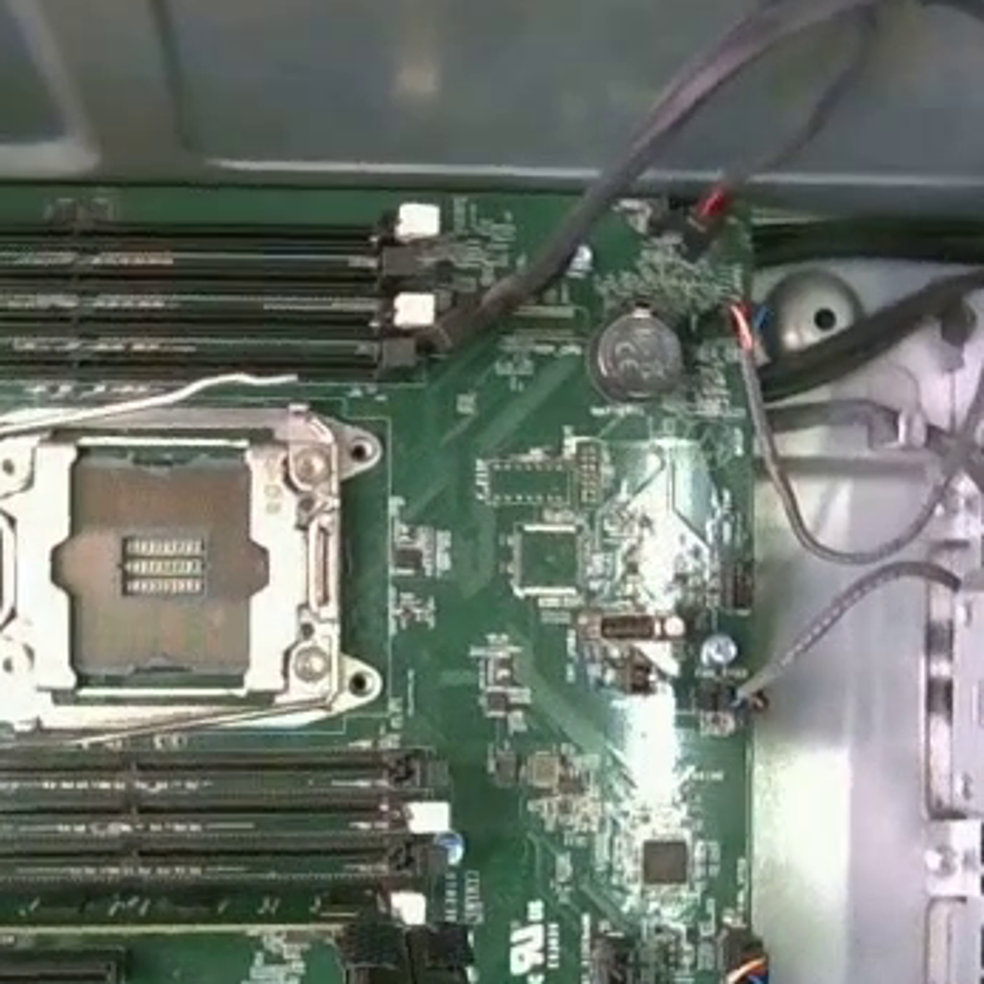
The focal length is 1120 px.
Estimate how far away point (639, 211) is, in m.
0.27
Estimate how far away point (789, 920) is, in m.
0.29
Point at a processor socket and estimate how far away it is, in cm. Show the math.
Position in the image: (148, 551)
Opposite edges: (160, 409), (164, 729)
Span in the image = √((164 - 160)² + (729 - 409)²) = 320 px
True span ≈ 7.6 cm
Depth = focal length × true span / span in the image = 1120 × 7.6 / 320 = 26.6 cm
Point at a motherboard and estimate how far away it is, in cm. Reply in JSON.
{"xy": [49, 608], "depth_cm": 26.3}
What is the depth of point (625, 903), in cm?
27.3
